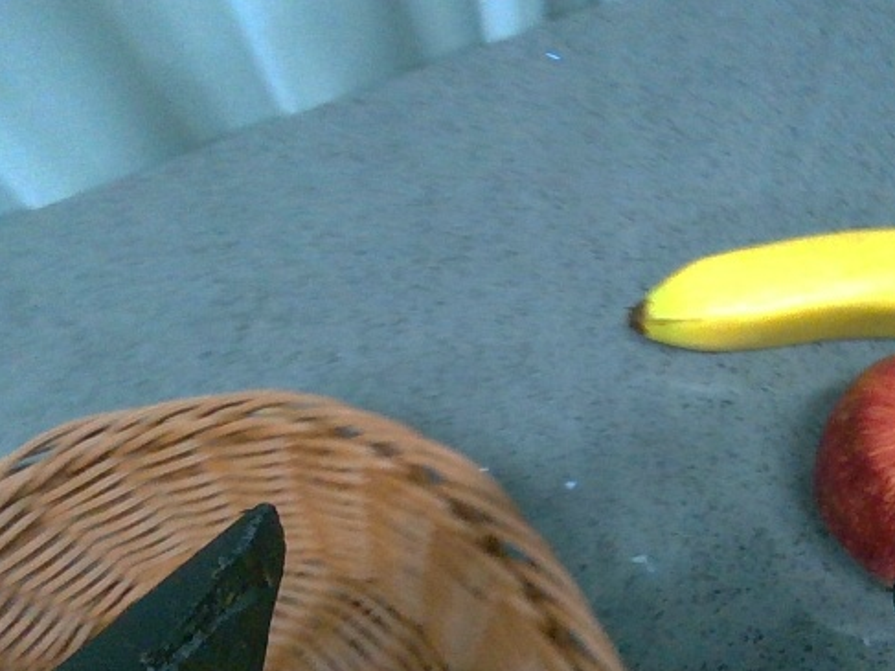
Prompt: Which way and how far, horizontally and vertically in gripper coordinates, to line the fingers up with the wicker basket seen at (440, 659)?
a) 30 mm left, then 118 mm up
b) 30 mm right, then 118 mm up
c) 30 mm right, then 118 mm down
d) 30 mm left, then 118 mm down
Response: d

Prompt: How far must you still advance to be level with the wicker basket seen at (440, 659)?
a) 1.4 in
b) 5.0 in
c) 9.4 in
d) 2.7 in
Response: d

